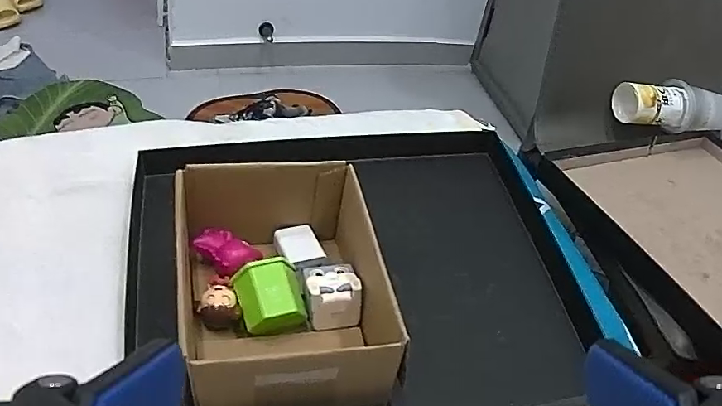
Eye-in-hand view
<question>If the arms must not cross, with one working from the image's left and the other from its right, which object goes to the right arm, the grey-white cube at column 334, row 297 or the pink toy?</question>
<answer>the grey-white cube</answer>
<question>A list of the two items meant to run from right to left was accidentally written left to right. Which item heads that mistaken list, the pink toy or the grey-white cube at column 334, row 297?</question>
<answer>the pink toy</answer>
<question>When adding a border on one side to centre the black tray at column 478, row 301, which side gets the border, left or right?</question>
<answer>right</answer>
